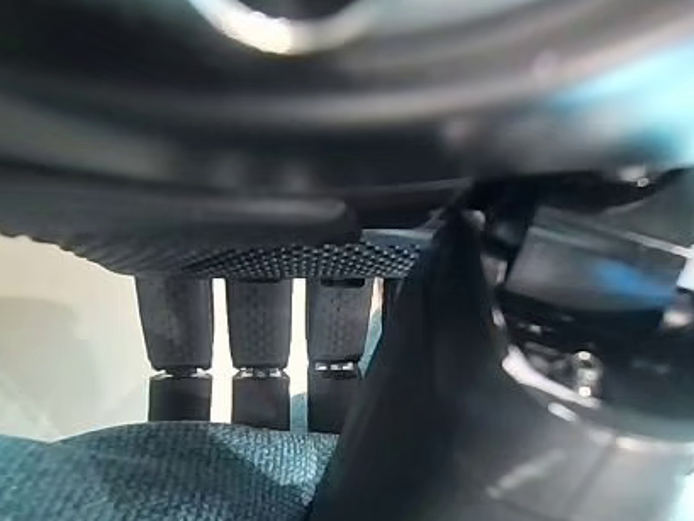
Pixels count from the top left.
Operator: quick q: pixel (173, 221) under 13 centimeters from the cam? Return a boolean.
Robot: true
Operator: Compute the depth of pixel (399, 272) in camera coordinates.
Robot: Maybe 9.3 centimeters.
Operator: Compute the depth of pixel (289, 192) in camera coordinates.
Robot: It's roughly 5.9 centimeters from the lens.
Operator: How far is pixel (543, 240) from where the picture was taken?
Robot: 5.9 centimeters from the camera.
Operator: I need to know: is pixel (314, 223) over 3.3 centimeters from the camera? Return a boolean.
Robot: true
